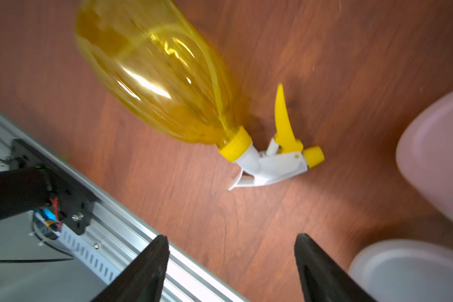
Query: Give the along-axis distance from the fingertip plane to the yellow spray bottle. Give it in centimeters. A rough figure will do. Spell it out.
Result: seven centimetres
Query: Does the end effector need a leftward or rightward shift to align with the yellow spray bottle?
Result: left
Query: From the gripper's perspective, how far above or below its aim is the yellow spray bottle in centimeters? A rough figure will do. Spell it out.
Result: up by nine centimetres
